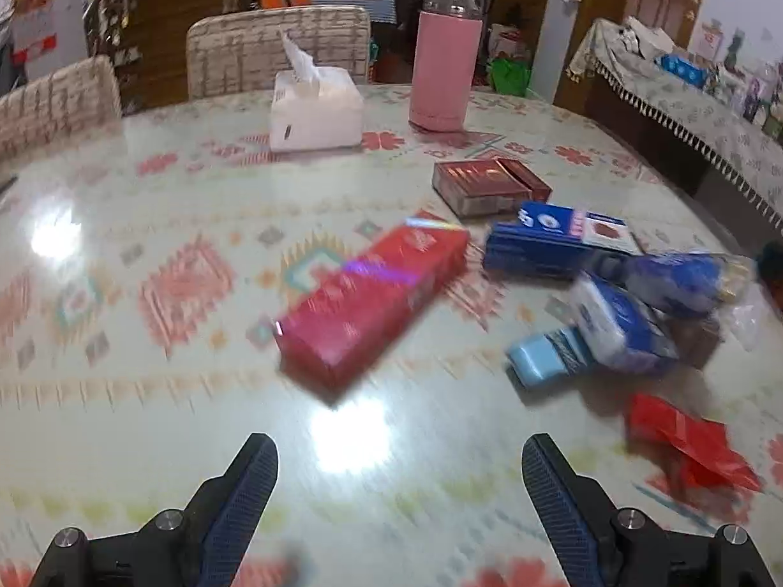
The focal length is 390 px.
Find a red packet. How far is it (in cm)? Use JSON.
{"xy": [337, 328], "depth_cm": 18.7}
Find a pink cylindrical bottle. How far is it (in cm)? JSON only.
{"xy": [451, 18], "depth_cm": 30.3}
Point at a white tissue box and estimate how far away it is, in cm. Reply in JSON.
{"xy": [327, 118], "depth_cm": 33.1}
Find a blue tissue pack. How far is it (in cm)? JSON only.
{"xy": [550, 242], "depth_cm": 24.2}
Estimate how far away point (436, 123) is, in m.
0.402
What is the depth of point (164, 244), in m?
0.253
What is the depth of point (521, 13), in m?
2.511
